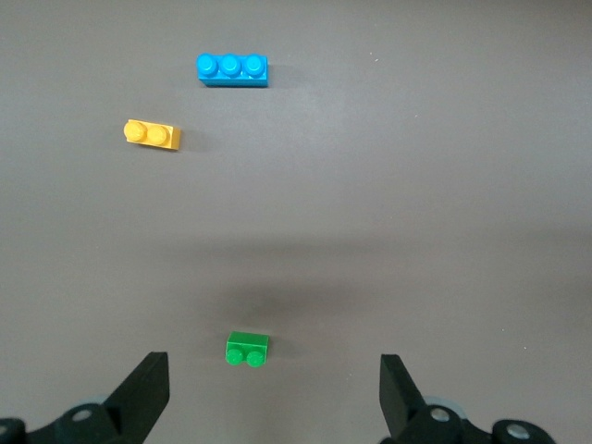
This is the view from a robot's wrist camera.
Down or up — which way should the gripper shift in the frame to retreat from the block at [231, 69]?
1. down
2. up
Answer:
1
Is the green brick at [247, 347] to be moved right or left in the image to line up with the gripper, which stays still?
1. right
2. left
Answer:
1
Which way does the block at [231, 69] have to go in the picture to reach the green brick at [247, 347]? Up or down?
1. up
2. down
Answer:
2
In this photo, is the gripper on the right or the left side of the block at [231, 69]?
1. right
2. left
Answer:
1
